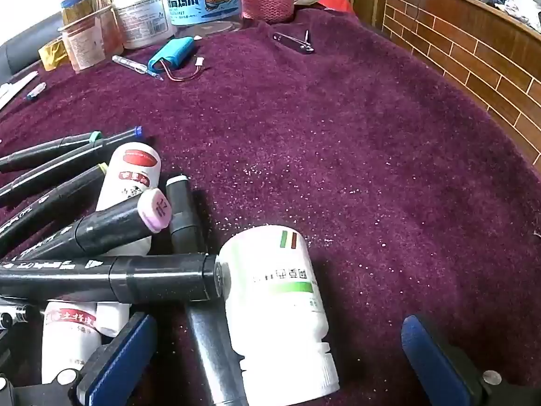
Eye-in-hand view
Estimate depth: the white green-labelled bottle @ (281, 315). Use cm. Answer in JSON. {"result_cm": 8.3}
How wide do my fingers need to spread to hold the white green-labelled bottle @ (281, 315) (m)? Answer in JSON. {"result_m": 0.031}
